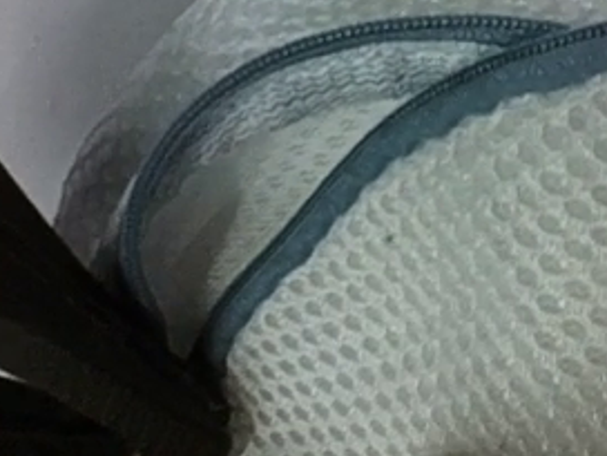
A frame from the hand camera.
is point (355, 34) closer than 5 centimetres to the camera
no
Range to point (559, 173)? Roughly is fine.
about 10 centimetres
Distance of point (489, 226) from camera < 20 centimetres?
yes
